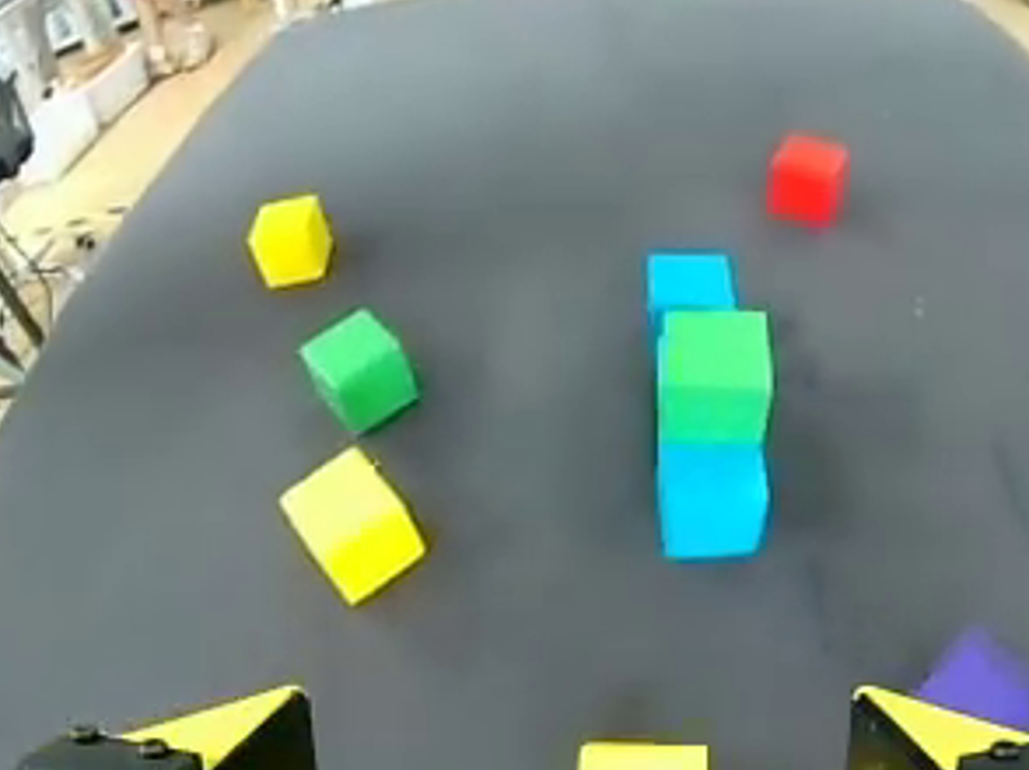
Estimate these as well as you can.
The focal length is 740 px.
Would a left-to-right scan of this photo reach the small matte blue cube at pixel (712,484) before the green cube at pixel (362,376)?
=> No.
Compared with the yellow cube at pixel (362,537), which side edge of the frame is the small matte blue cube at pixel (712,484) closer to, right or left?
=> Right.
